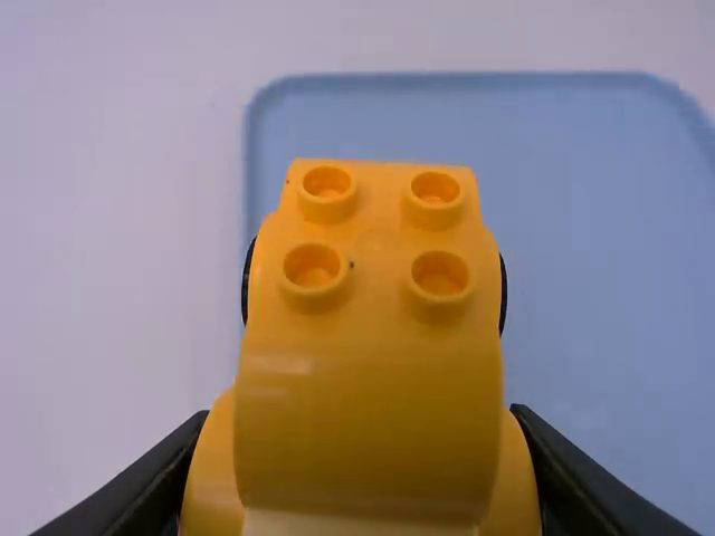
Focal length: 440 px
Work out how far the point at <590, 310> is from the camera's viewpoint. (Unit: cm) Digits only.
20.7

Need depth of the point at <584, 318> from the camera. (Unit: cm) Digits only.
20.5

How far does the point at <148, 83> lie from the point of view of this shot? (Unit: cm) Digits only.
25.6

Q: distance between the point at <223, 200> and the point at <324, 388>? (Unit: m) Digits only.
0.187

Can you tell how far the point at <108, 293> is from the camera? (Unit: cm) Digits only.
19.6

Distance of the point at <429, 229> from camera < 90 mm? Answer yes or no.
yes

